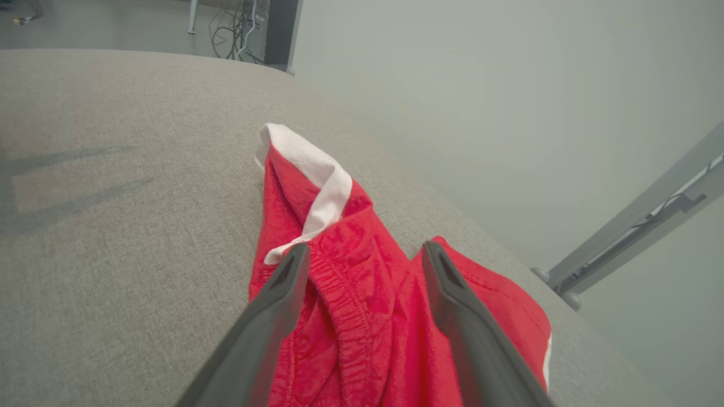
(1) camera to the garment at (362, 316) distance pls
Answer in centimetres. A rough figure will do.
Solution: about 14 cm
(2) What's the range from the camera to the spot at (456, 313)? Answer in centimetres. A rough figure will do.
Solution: about 7 cm
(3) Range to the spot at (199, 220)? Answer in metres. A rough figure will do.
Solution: about 0.21 m
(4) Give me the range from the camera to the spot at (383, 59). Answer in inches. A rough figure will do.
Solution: about 27 in
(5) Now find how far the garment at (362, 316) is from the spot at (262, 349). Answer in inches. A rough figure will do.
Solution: about 3 in
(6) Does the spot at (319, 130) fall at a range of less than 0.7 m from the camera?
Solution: yes
